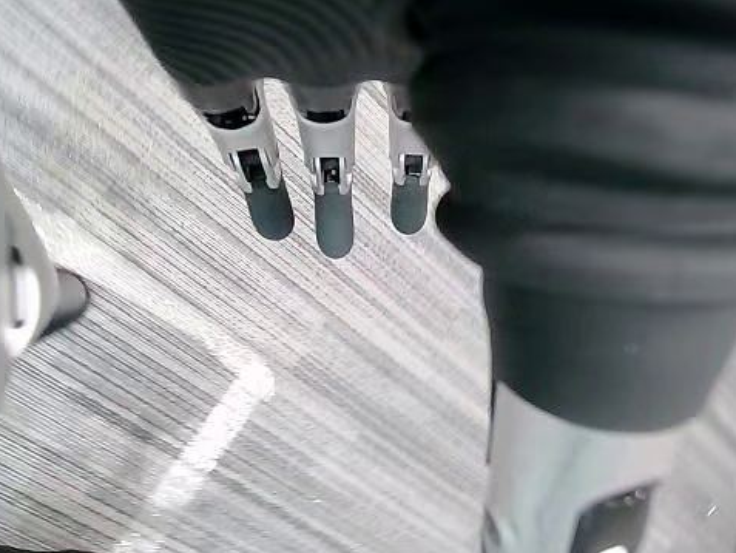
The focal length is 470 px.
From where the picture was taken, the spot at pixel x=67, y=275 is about 18.1 in away.
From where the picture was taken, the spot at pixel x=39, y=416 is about 17.3 in away.
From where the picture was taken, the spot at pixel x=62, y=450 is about 17.5 in away.
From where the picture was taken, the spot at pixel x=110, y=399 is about 18.4 in away.
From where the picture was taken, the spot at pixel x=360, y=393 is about 22.9 in away.
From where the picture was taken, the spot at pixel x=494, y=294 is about 2.8 in away.
